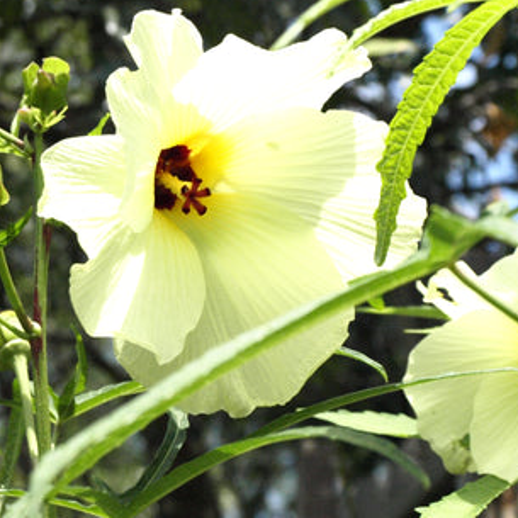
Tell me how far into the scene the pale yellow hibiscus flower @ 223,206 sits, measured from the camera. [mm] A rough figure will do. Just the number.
583

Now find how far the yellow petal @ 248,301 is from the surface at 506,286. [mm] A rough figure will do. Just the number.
114

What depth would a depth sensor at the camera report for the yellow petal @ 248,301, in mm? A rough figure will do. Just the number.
559

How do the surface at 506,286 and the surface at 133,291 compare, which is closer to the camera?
surface at 133,291

